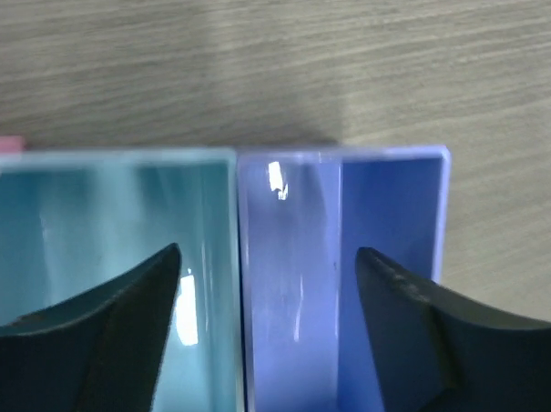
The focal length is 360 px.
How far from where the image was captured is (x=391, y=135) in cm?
19.3

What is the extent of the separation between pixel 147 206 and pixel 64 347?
105mm

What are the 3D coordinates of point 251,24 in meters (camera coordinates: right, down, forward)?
(-0.011, -0.083, 0.162)

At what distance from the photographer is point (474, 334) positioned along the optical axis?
0.211 feet

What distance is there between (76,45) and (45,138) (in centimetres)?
4.0

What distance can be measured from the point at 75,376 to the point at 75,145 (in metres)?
0.11

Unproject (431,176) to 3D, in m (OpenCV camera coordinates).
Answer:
(0.055, -0.010, 0.126)

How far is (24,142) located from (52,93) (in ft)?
0.08

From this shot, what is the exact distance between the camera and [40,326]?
6.8 centimetres

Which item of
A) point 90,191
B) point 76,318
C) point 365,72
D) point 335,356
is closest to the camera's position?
point 76,318

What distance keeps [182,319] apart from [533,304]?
0.24 meters

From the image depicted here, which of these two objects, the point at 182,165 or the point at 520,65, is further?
the point at 520,65

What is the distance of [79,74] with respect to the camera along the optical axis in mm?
148

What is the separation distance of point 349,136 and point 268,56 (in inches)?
2.25

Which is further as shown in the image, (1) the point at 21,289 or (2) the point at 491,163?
(2) the point at 491,163

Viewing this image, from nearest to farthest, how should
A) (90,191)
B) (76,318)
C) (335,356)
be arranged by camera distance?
1. (76,318)
2. (90,191)
3. (335,356)

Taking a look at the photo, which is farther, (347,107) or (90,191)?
(347,107)

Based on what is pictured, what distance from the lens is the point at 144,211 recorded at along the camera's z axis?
0.16 metres

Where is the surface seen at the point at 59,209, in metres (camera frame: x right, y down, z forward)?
(-0.093, 0.002, 0.155)

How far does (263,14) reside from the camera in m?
0.16

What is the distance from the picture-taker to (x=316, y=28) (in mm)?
170

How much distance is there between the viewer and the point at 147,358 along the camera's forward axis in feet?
0.35

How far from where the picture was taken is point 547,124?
0.727 ft
